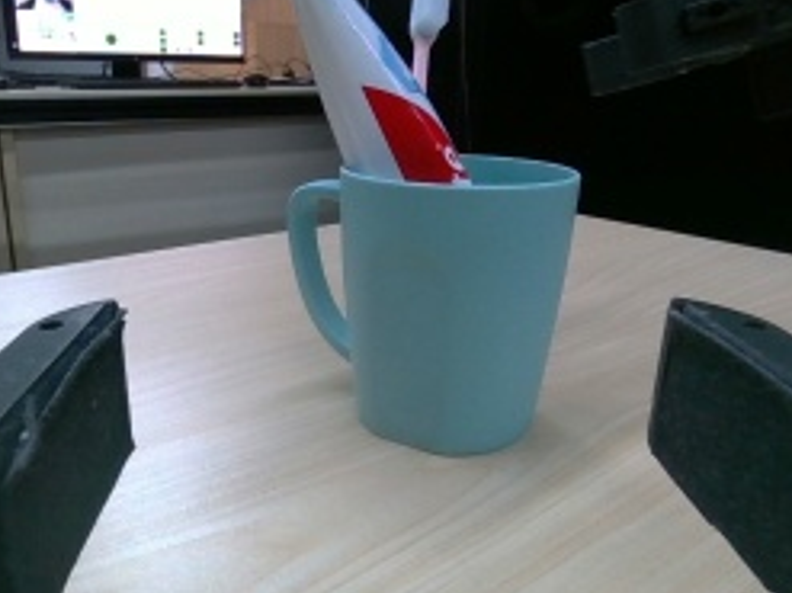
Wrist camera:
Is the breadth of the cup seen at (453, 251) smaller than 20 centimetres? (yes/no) yes
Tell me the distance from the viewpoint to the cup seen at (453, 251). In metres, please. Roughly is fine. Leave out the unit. 0.23
